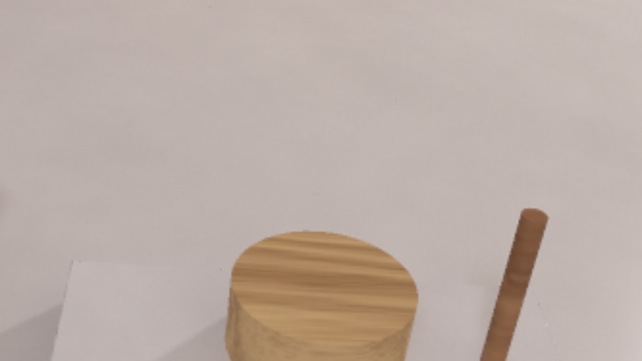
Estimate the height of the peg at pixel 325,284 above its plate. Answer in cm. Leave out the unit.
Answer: 2.1
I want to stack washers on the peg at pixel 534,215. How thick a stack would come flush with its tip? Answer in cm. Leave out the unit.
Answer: 5.3
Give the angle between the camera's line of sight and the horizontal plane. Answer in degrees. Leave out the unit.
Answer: 31
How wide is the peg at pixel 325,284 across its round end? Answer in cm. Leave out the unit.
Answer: 5.2
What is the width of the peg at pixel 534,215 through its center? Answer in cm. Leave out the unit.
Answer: 0.7
